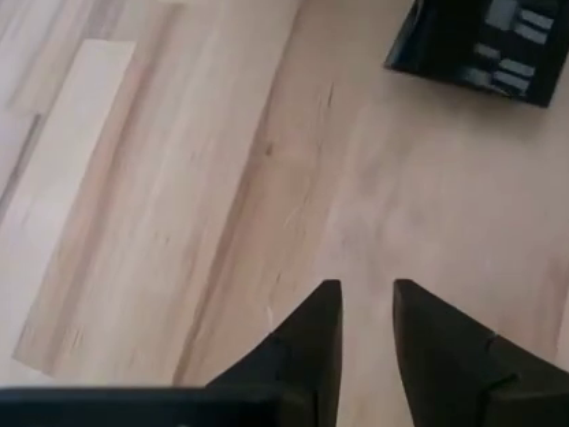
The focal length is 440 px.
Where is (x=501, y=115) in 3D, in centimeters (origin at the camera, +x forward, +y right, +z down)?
(16.8, 8.6, -3.9)

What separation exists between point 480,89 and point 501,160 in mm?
28

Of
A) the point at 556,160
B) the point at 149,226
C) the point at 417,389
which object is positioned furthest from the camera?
the point at 149,226

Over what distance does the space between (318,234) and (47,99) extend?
0.193 meters

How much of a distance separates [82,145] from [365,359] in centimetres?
19.0

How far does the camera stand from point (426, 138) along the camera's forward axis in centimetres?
17.8

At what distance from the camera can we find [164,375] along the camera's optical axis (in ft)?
0.638

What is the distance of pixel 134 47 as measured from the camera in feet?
0.852

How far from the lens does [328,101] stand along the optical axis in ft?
0.659

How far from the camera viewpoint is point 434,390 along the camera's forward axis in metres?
0.073

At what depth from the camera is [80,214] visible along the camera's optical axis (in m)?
0.240

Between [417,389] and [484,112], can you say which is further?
[484,112]

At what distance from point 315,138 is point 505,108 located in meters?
0.080

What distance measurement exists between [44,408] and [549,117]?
18.1 centimetres

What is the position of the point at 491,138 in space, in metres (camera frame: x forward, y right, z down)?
(0.167, 0.082, -0.029)

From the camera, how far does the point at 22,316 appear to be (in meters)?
0.235

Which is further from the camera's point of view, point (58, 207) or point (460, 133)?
point (58, 207)

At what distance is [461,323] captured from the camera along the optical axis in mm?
76

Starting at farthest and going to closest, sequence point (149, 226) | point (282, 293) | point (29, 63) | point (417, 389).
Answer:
point (29, 63) > point (149, 226) > point (282, 293) > point (417, 389)

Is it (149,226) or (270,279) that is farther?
(149,226)

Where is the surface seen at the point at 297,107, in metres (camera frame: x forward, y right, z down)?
(0.207, 0.007, -0.049)

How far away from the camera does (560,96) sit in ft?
0.530

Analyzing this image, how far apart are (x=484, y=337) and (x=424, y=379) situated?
0.015 meters
